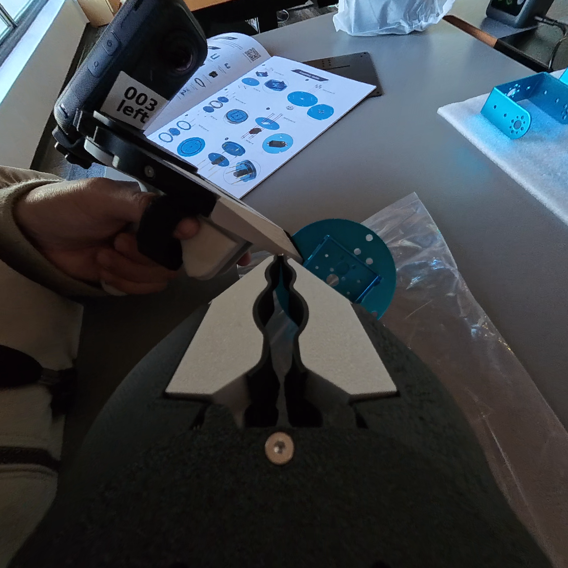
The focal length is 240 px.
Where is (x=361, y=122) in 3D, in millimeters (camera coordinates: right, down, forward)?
(100, -206, 305)

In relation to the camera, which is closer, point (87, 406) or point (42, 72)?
point (87, 406)

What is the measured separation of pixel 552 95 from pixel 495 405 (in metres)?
0.33

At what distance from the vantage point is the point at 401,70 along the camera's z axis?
347 mm

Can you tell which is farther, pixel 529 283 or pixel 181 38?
pixel 529 283

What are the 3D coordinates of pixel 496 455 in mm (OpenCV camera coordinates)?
(126, 102, 142)

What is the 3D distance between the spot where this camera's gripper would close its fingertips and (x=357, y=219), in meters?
0.12

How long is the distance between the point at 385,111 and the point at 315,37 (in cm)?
27.1

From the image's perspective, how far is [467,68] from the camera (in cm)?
32.7

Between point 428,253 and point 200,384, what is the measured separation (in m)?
0.20

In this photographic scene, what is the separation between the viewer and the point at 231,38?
421 millimetres

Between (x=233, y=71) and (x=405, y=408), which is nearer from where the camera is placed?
(x=405, y=408)

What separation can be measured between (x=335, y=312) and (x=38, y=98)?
3128mm

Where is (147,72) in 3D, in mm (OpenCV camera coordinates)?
(-88, -137, 154)

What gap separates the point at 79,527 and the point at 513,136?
395mm

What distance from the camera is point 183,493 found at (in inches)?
1.71

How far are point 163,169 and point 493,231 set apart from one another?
263 millimetres

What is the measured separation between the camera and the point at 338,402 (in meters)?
0.06

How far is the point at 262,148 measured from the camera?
0.31 metres

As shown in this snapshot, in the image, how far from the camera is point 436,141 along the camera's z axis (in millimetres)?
271

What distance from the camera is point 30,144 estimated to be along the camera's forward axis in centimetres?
172.4

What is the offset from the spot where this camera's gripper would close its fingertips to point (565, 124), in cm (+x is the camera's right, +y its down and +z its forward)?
(29.4, -15.1, 9.6)

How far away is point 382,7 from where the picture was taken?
37.4 centimetres

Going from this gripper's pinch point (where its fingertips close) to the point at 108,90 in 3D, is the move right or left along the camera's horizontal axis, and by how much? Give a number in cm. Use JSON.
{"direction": "left", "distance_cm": 11.0}

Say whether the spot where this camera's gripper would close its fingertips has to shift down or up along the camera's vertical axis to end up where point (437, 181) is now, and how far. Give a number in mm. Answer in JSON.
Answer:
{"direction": "up", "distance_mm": 89}

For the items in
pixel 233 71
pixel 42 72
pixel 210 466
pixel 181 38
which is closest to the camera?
pixel 210 466

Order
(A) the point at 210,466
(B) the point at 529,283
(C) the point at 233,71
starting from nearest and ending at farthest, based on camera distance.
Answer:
1. (A) the point at 210,466
2. (B) the point at 529,283
3. (C) the point at 233,71
